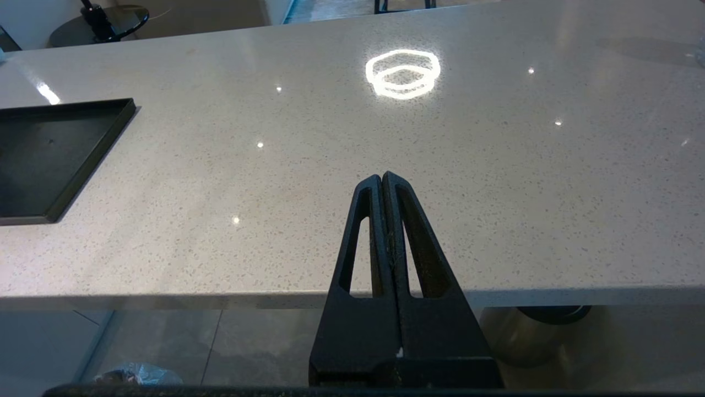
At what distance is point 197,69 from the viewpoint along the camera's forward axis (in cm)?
64.0

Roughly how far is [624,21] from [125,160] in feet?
2.662

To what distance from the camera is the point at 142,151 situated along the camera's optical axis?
19.75 inches

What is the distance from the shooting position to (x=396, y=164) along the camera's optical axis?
0.428 m

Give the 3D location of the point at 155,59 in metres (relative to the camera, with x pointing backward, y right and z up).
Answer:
(-0.686, -0.389, 0.274)

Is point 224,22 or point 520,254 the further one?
point 224,22

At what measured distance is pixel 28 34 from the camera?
1.437 metres

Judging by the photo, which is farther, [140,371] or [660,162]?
[140,371]

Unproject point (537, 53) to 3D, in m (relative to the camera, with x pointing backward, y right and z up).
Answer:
(-0.550, 0.286, 0.230)

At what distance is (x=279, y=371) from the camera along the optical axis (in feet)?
3.463

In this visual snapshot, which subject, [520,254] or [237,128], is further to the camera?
[237,128]

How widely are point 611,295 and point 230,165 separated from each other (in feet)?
1.421

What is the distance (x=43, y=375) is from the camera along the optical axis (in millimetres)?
935

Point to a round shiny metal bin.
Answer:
[529,331]

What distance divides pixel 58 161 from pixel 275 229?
367 mm

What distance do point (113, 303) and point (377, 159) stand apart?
1.068 ft

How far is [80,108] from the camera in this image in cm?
57.7

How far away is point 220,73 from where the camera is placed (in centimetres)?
62.1
